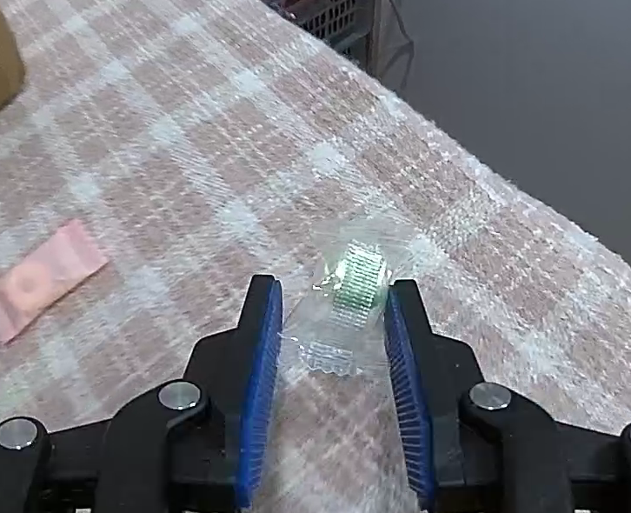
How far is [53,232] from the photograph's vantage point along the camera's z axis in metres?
0.18

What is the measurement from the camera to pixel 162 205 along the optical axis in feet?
0.59

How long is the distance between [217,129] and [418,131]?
75mm

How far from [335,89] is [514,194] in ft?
0.26

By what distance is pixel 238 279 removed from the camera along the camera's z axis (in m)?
0.17

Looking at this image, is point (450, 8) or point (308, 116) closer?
point (308, 116)

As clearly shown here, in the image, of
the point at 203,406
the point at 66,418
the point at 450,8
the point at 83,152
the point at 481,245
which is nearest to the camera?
the point at 203,406

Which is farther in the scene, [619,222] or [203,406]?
[619,222]

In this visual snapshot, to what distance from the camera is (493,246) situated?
17.0 centimetres

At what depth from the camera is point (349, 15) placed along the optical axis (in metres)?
0.74

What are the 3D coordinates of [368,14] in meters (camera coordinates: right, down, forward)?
(0.083, -0.373, 0.770)

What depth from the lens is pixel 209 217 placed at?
17.8 centimetres

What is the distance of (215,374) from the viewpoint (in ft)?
0.30

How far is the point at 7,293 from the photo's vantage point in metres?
0.16

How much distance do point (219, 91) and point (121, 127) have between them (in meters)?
0.04

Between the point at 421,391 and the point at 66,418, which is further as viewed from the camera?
the point at 66,418

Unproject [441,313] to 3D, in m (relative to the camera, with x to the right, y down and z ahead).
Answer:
(0.038, 0.018, 0.161)

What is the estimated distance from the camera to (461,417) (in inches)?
3.20

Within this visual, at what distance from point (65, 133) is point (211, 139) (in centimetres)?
6.3

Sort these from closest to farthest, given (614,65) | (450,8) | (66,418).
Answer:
(66,418) < (614,65) < (450,8)

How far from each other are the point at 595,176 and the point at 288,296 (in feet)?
2.10

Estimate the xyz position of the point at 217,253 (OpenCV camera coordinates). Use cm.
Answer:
(-3.2, -0.1, 17.3)

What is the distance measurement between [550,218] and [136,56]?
18.3 cm
